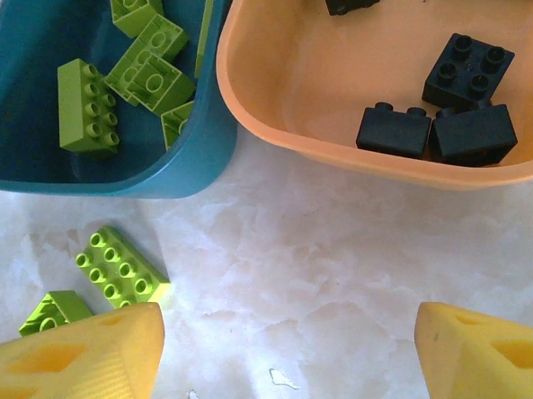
- Which way should the camera pan to push the small black four-stud lego at (388, 131) further from the centre of the view, right or left?
= left
- For an observer opposite the camera and looking at it, does the small black four-stud lego at (388, 131) appear to the right of the lime brick at (112, 264)?
= no
- Sliding a ruler held flat across the picture from its top edge downward, which of the small black four-stud lego at (388, 131) or the lime brick at (112, 264) does the ruler reach first?
= the small black four-stud lego
